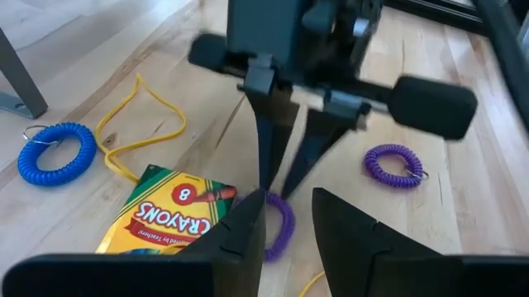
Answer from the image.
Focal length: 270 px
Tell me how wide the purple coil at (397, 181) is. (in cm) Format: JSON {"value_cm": 5.3}
